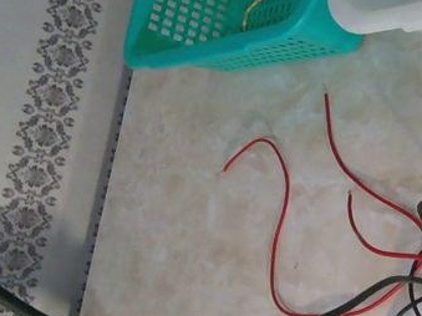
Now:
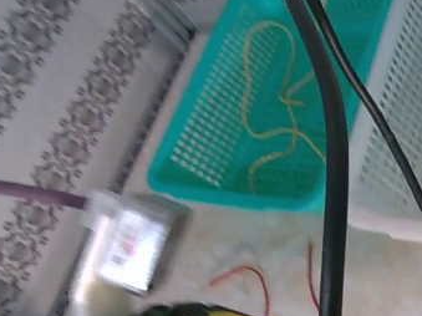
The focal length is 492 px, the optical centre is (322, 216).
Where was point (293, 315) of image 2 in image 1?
[316, 184]
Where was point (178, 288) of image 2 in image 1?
[194, 182]
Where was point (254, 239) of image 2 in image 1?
[263, 106]
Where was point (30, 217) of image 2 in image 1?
[39, 137]
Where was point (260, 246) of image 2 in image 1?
[271, 113]
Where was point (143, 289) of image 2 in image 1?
moved
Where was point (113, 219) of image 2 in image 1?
moved
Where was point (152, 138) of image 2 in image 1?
hidden
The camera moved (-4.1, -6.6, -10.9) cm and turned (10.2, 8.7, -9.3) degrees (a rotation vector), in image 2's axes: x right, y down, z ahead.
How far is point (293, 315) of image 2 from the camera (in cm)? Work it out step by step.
In image 1: (316, 184)
Lens distortion: small
With the camera's turn undone = (316, 184) rotated by (-10.2, -8.7, 9.3) degrees = (239, 265)
Parallax in x = 239 - 293 = -54 px
Pixels from centre = 239 - 322 = -83 px
Depth = (focal length * move right - pixels from centre * move ahead) / parallax = (492 * (-4.1) - (-83) * (-10.9)) / (-54) = (-2017.2 - 904.7) / (-54) = -2921.9 / (-54) = 54.1 cm
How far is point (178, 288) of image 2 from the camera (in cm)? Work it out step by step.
In image 1: (194, 182)
Lens distortion: small
With the camera's turn undone = (194, 182) rotated by (-10.2, -8.7, 9.3) degrees = (111, 242)
Parallax in x = 111 - 178 = -67 px
Pixels from centre = 111 - 322 = -211 px
Depth = (focal length * move right - pixels from centre * move ahead) / parallax = (492 * (-4.1) - (-211) * (-10.9)) / (-67) = (-2017.2 - 2299.9) / (-67) = -4317.1 / (-67) = 64.4 cm
